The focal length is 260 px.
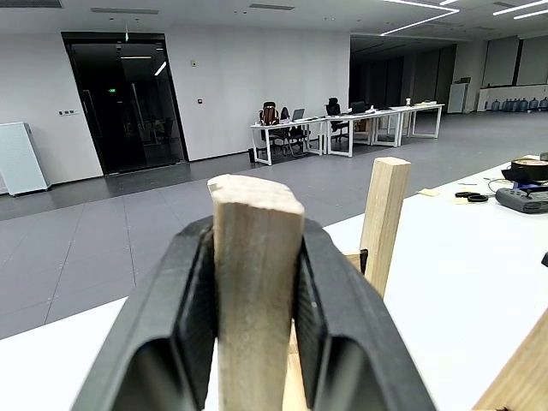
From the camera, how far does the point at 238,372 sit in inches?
3.17

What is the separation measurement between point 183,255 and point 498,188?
98.9 centimetres

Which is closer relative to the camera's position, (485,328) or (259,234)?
(259,234)

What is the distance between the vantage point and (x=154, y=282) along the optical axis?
2.37 inches

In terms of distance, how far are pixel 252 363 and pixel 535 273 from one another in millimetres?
583

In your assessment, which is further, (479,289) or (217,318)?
(479,289)

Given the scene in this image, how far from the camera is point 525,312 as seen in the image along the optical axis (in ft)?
1.197

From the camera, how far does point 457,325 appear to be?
0.354m

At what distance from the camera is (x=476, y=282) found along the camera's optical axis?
43.4 cm

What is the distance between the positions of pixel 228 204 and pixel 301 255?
0.024m

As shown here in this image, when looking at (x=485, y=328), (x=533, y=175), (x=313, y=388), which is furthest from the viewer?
(x=533, y=175)

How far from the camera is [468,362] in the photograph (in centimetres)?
30.2

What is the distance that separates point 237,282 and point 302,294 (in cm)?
1.8

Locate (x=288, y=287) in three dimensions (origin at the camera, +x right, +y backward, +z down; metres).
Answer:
(0.005, -0.072, 0.020)

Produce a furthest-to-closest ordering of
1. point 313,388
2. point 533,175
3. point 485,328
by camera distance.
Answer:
point 533,175 → point 485,328 → point 313,388

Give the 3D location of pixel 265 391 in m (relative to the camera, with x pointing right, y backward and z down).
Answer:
(-0.002, -0.081, 0.055)

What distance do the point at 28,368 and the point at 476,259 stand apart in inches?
29.31

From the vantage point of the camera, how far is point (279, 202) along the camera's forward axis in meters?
0.068

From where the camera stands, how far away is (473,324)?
35.3 centimetres

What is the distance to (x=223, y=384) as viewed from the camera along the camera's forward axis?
0.271 feet

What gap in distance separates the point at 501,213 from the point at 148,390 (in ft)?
2.867

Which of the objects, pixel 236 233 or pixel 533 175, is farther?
pixel 533 175

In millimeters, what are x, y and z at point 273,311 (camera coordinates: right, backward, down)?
(1, -74, 28)
